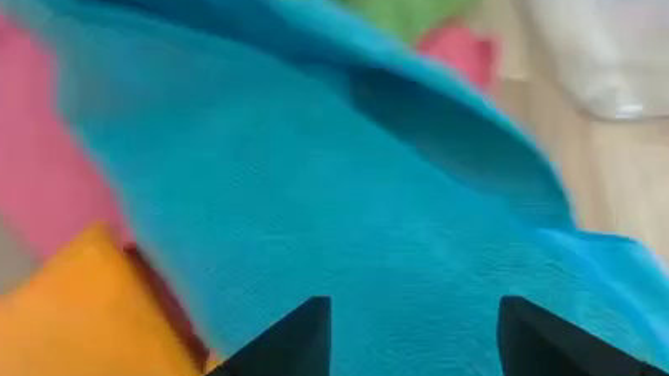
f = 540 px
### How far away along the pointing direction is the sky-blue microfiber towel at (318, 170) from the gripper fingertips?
76 mm in the pointing direction.

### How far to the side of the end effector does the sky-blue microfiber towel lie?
That's 28 mm to the left.

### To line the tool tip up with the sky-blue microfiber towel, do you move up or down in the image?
Head up to aim at the sky-blue microfiber towel.

